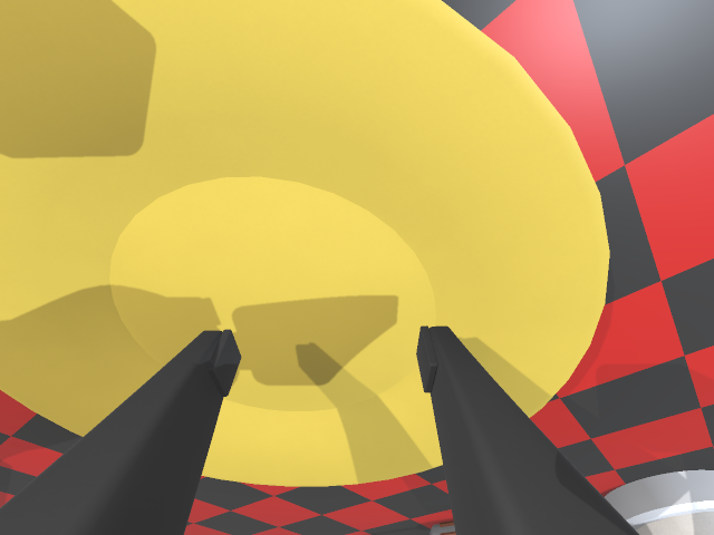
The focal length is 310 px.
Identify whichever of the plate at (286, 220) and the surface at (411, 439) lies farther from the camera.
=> The surface at (411, 439)
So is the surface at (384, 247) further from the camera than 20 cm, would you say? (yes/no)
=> No
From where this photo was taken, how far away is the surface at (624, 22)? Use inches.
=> 2.8 in
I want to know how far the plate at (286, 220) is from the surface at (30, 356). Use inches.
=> 4.6 in
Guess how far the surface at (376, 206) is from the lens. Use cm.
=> 9.3 cm
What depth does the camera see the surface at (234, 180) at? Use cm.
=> 9.0 cm
